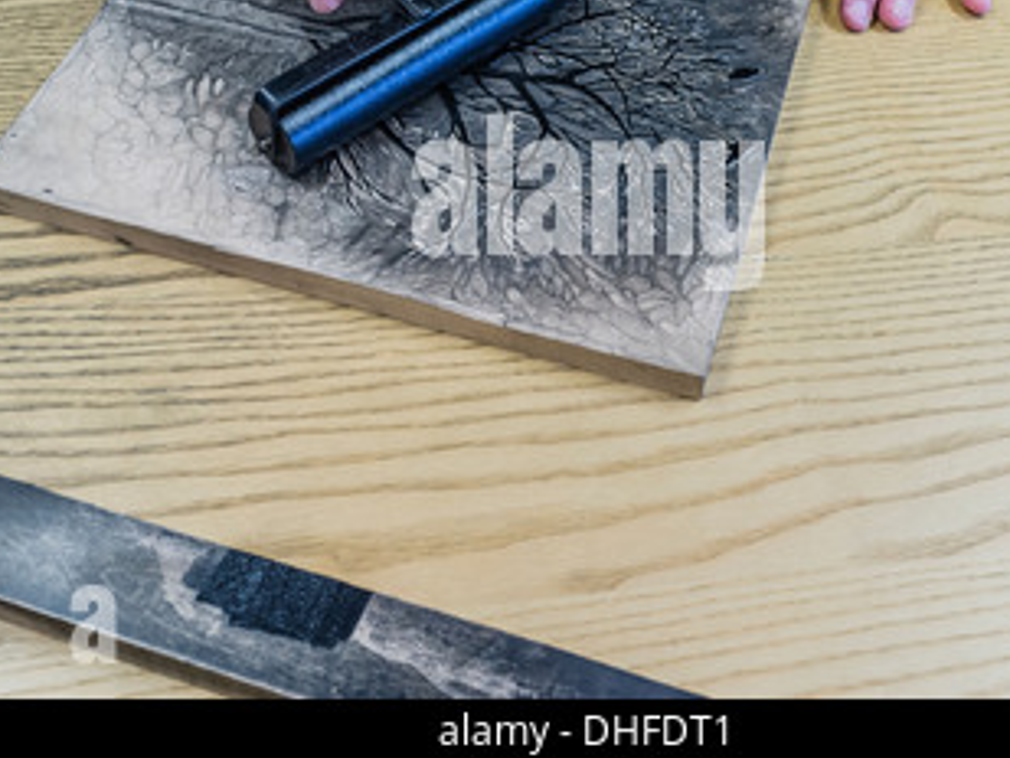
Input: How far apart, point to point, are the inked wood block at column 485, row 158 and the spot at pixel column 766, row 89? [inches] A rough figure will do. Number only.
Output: 6
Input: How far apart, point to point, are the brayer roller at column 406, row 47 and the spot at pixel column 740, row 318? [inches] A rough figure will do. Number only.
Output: 8
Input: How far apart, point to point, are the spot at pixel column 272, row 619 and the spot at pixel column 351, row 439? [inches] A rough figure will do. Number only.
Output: 3
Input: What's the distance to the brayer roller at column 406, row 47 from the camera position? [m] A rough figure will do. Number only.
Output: 0.75
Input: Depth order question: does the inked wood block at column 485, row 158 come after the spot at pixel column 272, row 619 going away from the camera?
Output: Yes
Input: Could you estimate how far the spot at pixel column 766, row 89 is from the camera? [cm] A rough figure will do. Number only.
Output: 79
